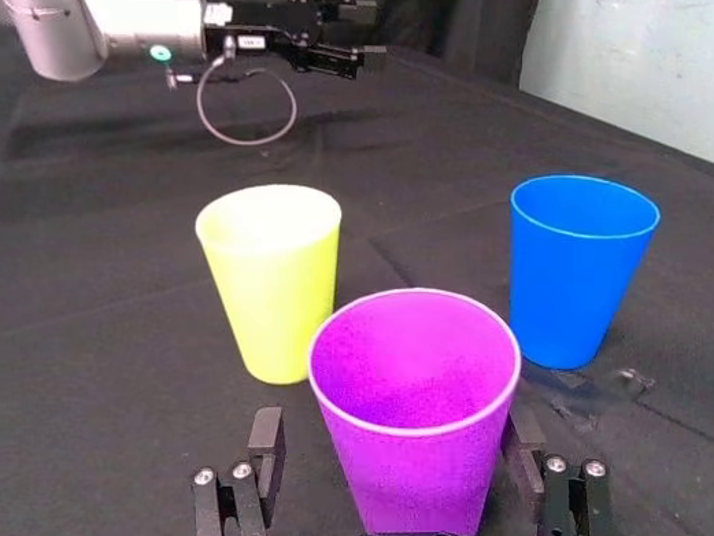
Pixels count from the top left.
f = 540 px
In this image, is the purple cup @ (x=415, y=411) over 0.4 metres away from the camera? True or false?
false
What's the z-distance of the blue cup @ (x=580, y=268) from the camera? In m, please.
Estimated at 0.23 metres.
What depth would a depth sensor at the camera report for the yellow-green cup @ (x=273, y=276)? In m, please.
Its depth is about 0.22 metres.
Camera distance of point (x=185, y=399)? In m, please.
Estimated at 0.26 metres.
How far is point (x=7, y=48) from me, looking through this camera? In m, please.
0.81 metres or so.
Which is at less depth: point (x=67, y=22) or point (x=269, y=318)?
Point (x=269, y=318) is in front.
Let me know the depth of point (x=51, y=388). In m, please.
0.27 metres, roughly.
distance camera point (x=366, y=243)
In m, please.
It's about 0.38 metres away.
